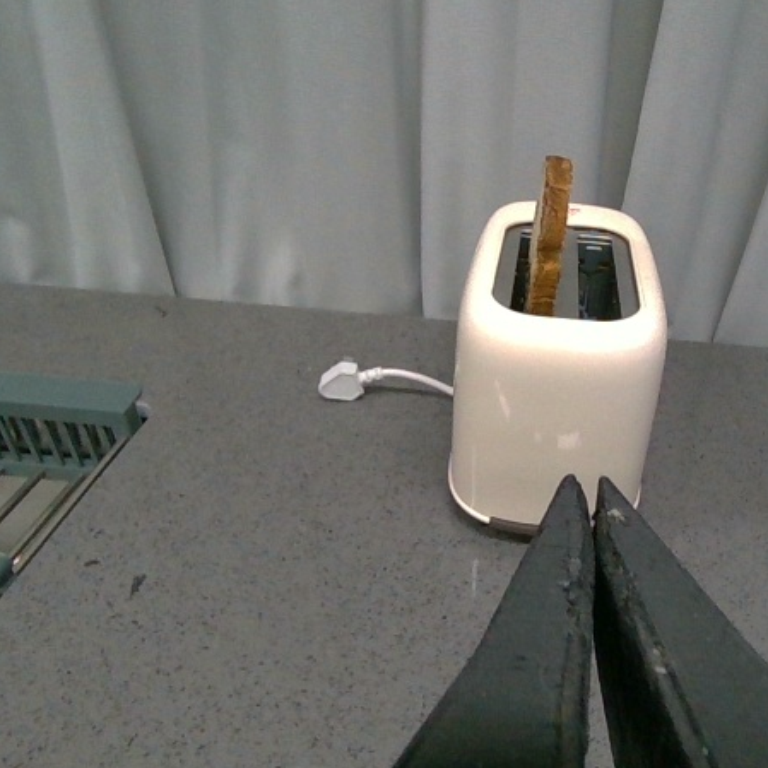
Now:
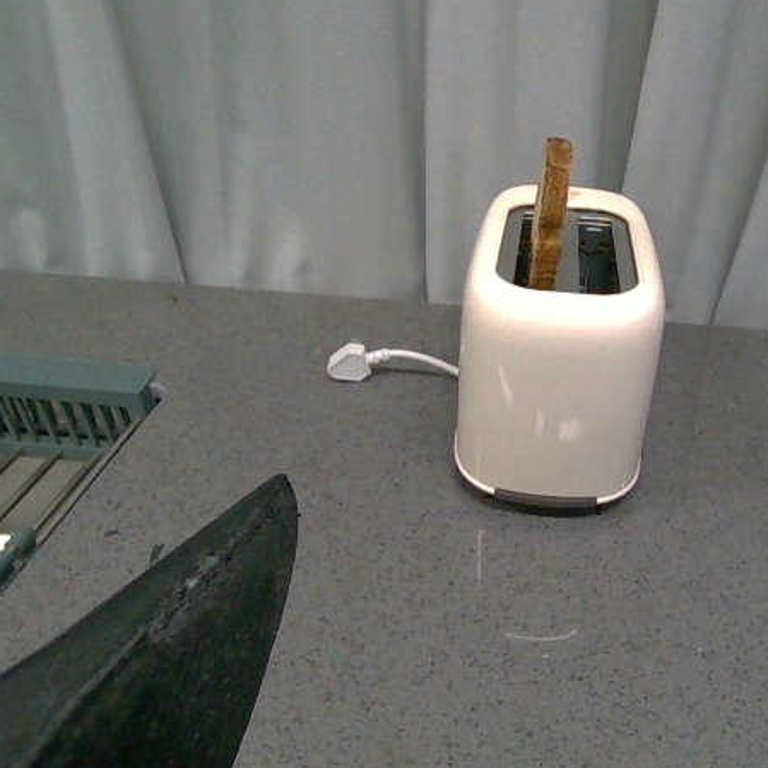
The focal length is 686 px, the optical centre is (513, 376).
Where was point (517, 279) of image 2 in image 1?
[514, 300]
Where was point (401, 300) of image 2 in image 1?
[395, 315]
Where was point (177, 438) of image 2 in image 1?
[162, 460]
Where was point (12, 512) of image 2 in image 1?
out of view
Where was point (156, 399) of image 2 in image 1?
[142, 418]
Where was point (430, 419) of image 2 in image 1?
[424, 441]
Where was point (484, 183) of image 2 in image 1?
[482, 195]
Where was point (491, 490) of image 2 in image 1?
[487, 518]
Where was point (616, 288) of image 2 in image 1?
[617, 312]
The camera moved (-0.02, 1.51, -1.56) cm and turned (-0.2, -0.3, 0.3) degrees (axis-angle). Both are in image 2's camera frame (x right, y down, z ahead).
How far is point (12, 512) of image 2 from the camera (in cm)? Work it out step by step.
In image 1: out of view, so can't triangulate
Depth ~ 52.2 cm
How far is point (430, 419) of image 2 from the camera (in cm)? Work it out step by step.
In image 1: (424, 441)
Lens distortion: small
Without the rotation = (424, 441) rotated by (0.2, 0.3, -0.3) degrees = (428, 439)
Shift in y = 439 - 419 = 20 px
Pixels from centre = 439 - 376 = 63 px
Depth = (focal length * move down - pixels from centre * move ahead) / shift = (686 * 1.51 - 63 * (-1.56)) / 20 = (1035.86 - (-98.28)) / 20 = 1134.14 / 20 = 56.7 cm
